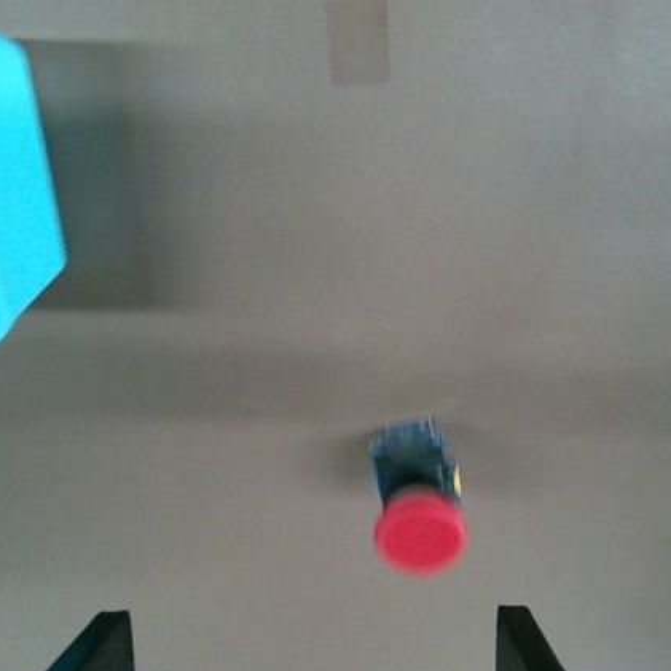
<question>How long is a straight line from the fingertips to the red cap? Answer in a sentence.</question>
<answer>The separation between the fingertips and the red cap measures 4 in.</answer>
